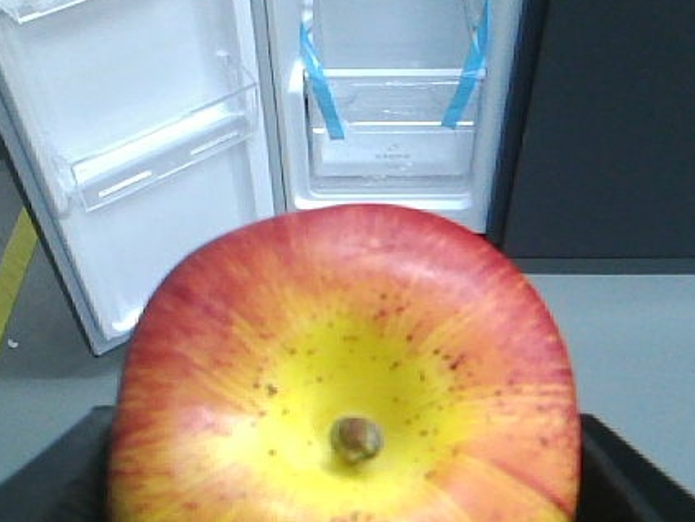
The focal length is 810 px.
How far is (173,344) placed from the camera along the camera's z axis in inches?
4.22

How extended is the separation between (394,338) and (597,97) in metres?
1.173

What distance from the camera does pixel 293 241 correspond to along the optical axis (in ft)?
0.384

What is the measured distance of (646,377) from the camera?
1329 millimetres

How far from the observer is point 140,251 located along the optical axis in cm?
122.9

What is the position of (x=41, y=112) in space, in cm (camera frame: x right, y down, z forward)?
(-36.1, -17.5, 96.7)

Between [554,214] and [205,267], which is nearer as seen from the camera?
[205,267]

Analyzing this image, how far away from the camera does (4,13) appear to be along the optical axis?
2.820 feet

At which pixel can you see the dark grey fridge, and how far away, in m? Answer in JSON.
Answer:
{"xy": [391, 60], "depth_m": 1.434}

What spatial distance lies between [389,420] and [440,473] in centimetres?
1.3

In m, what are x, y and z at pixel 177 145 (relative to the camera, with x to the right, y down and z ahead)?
(-0.230, -0.155, 1.098)

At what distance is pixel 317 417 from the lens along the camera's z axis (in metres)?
0.107

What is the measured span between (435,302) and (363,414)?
0.018 meters

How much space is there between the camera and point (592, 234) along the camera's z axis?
141.4 cm

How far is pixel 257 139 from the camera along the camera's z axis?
1.216 m

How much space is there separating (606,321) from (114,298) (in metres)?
0.822

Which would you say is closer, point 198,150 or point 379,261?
point 379,261

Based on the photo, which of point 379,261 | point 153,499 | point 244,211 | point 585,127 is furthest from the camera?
point 244,211
